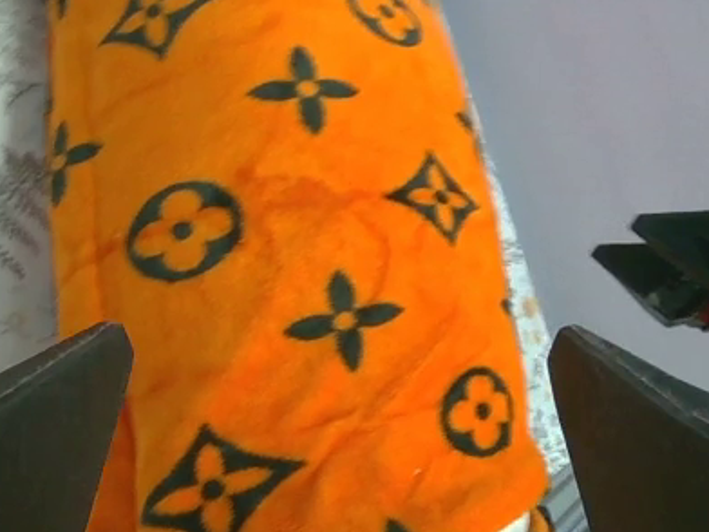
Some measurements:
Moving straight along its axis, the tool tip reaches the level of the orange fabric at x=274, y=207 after 17 centimetres.
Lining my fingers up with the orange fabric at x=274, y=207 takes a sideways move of 3 centimetres to the left.
